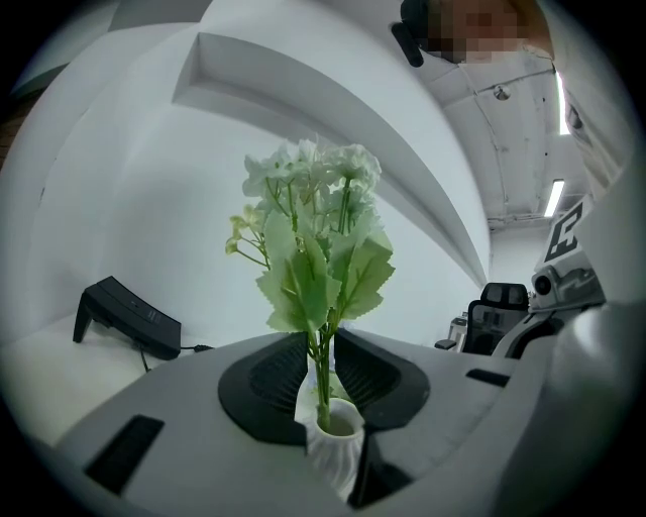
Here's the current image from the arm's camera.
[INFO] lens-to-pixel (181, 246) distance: 26.3 centimetres
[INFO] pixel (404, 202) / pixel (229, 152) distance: 73.0 centimetres
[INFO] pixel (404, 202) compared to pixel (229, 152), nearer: Pixel (229, 152)
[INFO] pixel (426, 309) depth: 79.9 centimetres
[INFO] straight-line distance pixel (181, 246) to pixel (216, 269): 9.5 centimetres
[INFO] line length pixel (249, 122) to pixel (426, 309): 120.0 centimetres
